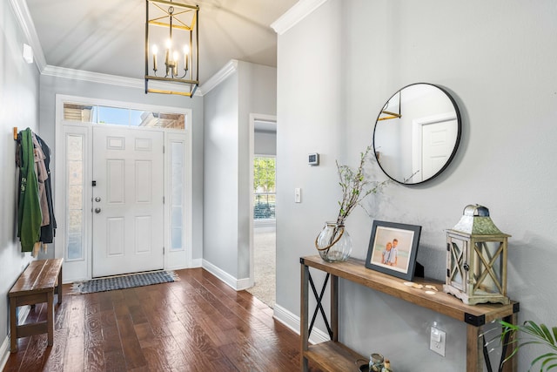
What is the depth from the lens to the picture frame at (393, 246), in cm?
178.0
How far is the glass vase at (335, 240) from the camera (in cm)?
207.8
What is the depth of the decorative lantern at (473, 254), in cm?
133.5
